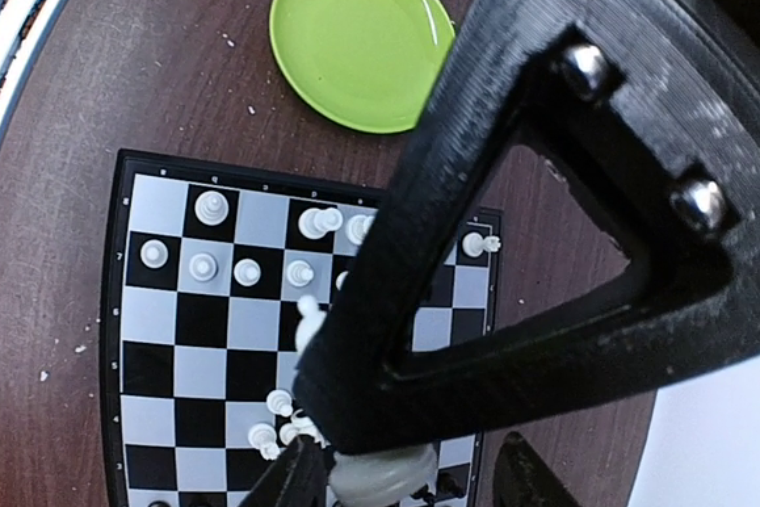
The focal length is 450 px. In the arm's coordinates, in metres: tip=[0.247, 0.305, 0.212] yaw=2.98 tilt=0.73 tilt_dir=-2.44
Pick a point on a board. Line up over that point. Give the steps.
Board: at (194, 353)
Going straight down, the gripper lands at: (253, 341)
Error right in the image ≈ -0.035 m
Error up in the image ≈ -0.007 m
Image right, in the arm's axes = (cos(yaw), sin(yaw)) = (cos(2.98), sin(2.98)) = (-0.987, 0.161)
Image up, in the arm's axes = (-sin(yaw), cos(yaw)) = (-0.161, -0.987)
Move = error right · image right + error up · image up = -0.035 · (-0.987, 0.161) + (-0.007) · (-0.161, -0.987) = (0.036, 0.001) m
Goal = tip + move = (0.247, 0.305) + (0.036, 0.001) = (0.283, 0.306) m
Distance to move = √(0.036² + 0.001²) = 0.036 m
Already lined up (within 0.02 m)? 0.036 ≥ 0.02, so no
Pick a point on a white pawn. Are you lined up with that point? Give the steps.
White pawn: at (318, 222)
Going straight down, the gripper lands at: (253, 341)
Error right in the image ≈ 0.037 m
Error up in the image ≈ 0.072 m
Image right, in the arm's axes = (cos(yaw), sin(yaw)) = (cos(2.98), sin(2.98)) = (-0.987, 0.161)
Image up, in the arm's axes = (-sin(yaw), cos(yaw)) = (-0.161, -0.987)
Move = error right · image right + error up · image up = 0.037 · (-0.987, 0.161) + 0.072 · (-0.161, -0.987) = (-0.048, -0.065) m
Goal = tip + move = (0.247, 0.305) + (-0.048, -0.065) = (0.199, 0.240) m
Distance to move = √((-0.048)² + (-0.065)²) = 0.081 m
Lined up (within 0.02 m)? 0.081 ≥ 0.02, so no
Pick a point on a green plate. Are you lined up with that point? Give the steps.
Green plate: at (361, 32)
Going straight down, the gripper lands at: (253, 341)
Error right in the image ≈ 0.074 m
Error up in the image ≈ 0.218 m
Image right, in the arm's axes = (cos(yaw), sin(yaw)) = (cos(2.98), sin(2.98)) = (-0.987, 0.161)
Image up, in the arm's axes = (-sin(yaw), cos(yaw)) = (-0.161, -0.987)
Move = error right · image right + error up · image up = 0.074 · (-0.987, 0.161) + 0.218 · (-0.161, -0.987) = (-0.108, -0.203) m
Goal = tip + move = (0.247, 0.305) + (-0.108, -0.203) = (0.139, 0.102) m
Distance to move = √((-0.108)² + (-0.203)²) = 0.230 m
Lined up (within 0.02 m)? 0.230 ≥ 0.02, so no
